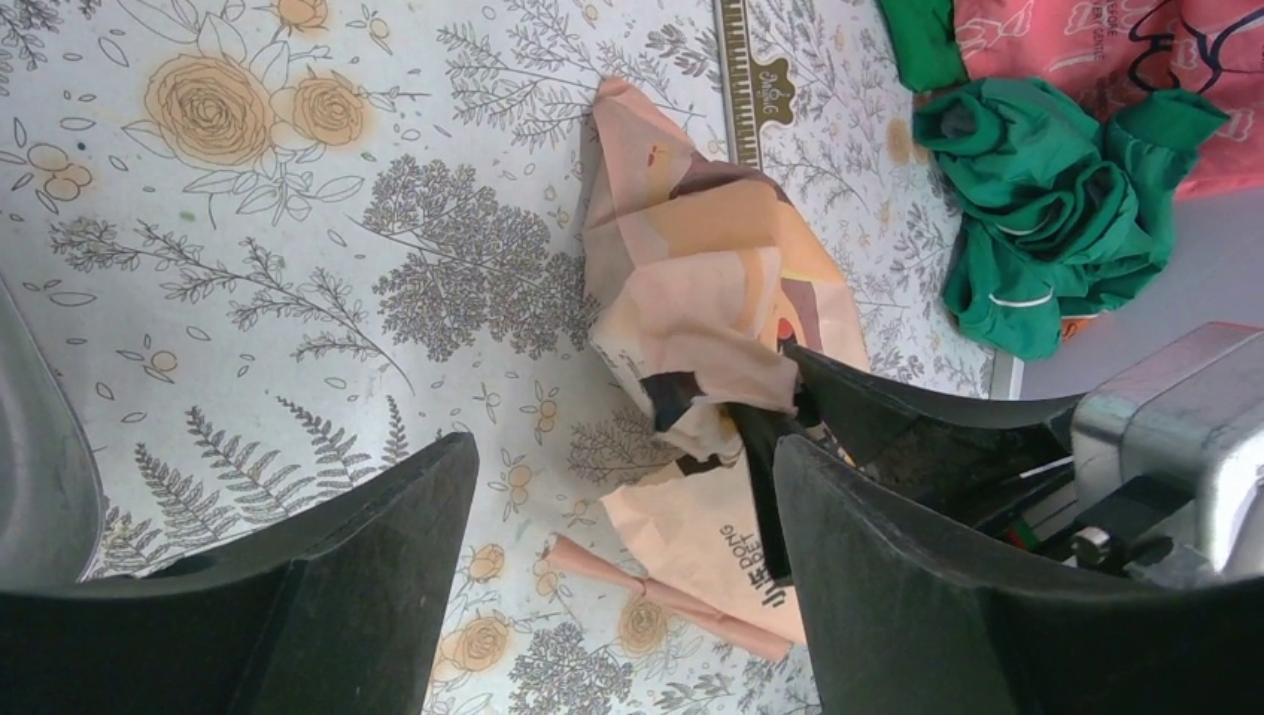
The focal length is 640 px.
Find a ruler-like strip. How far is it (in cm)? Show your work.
Position in the image: (756, 82)
Opposite edges: (724, 85), (789, 79)
Apparent size = √((789 - 724)² + (85 - 79)²) = 65 px
True size ≈ 4.2 cm
Depth = focal length × true size / apparent size = 640 × 4.2 / 65 = 41.4 cm
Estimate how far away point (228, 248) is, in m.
0.237
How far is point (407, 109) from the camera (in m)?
0.277
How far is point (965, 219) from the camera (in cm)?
62.4
